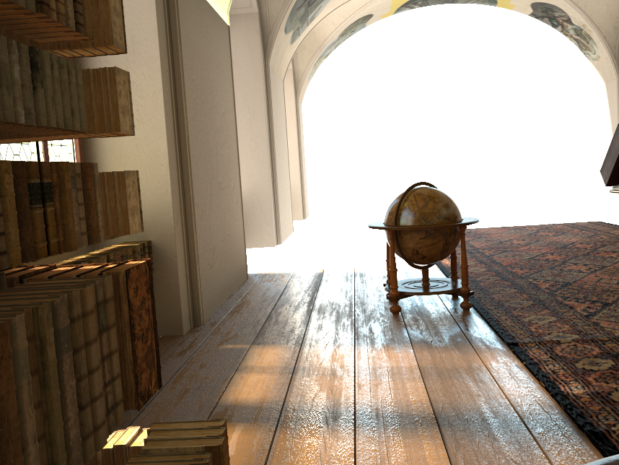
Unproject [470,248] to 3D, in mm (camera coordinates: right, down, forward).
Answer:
(3048, 293, 12014)

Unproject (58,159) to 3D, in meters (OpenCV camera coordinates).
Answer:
(-2.39, -0.69, 6.15)

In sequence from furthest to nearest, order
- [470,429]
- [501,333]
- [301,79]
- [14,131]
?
[301,79] > [501,333] > [470,429] > [14,131]

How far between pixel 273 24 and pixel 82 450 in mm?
13364

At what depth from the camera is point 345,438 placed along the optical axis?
12.8 ft

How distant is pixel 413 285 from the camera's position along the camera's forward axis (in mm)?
7465

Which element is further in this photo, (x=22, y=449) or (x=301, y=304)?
(x=301, y=304)

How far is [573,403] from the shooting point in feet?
13.5

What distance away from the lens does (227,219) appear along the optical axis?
9.04 m

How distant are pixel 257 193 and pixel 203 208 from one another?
695 cm

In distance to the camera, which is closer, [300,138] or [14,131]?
[14,131]

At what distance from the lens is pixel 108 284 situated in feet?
8.10

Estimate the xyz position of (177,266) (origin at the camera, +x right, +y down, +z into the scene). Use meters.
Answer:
(-1.38, 0.35, 6.77)

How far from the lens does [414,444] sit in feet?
12.3

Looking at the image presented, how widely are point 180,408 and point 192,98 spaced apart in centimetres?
398

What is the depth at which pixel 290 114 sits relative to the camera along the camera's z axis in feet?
72.7

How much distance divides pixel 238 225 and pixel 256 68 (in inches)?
224

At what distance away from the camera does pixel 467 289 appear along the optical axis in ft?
23.0

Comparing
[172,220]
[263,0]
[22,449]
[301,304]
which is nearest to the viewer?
[22,449]

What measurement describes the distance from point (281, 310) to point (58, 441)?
18.9 ft

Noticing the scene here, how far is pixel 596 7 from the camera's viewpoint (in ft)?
67.0

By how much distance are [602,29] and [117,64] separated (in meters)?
19.2

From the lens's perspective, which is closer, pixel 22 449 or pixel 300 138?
pixel 22 449
